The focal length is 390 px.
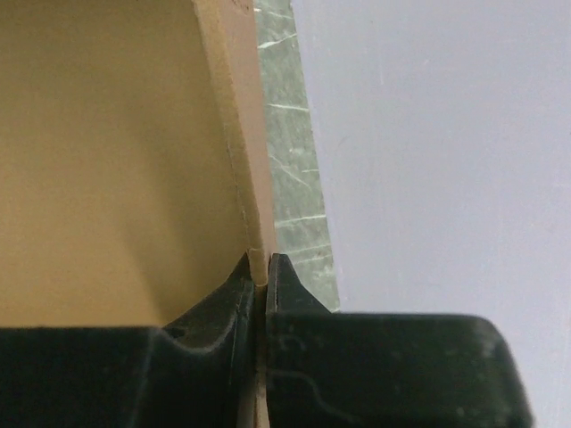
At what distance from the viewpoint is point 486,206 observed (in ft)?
1.247

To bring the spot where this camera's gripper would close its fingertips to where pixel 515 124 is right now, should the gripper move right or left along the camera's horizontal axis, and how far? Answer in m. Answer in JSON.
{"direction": "right", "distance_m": 0.205}

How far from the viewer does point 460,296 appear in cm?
44.4

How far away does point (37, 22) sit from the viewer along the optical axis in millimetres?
151

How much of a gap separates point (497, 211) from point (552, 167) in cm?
6.6

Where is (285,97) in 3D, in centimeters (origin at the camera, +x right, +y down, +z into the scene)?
(0.0, -14.2, 47.3)

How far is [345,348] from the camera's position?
0.032m

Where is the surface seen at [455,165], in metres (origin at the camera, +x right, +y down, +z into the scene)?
(0.171, -0.049, 0.389)

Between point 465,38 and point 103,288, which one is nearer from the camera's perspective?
point 103,288

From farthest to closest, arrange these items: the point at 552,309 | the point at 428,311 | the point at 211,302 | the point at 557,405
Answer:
1. the point at 428,311
2. the point at 557,405
3. the point at 552,309
4. the point at 211,302

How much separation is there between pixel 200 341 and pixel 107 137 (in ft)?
0.499

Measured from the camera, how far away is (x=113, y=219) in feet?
0.599

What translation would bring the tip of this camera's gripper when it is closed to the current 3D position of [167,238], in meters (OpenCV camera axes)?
(-0.049, -0.006, 0.033)

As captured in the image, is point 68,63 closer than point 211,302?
No

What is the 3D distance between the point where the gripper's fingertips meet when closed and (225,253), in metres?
0.038

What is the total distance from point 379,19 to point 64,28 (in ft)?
1.060

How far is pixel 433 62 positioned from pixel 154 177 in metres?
0.305

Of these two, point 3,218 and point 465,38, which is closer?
point 3,218

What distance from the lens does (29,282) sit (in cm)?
20.3

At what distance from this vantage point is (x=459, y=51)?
343 mm

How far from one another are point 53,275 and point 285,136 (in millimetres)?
333

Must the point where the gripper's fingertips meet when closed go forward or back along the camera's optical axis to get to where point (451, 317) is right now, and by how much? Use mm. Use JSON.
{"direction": "back", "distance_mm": 115}

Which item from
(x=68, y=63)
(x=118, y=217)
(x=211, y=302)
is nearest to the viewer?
(x=211, y=302)

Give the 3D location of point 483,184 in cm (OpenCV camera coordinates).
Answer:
(19.1, -2.9, 37.4)

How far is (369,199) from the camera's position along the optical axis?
1.614 ft

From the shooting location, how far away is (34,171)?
0.177 meters

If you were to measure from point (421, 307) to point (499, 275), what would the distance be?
0.398 ft
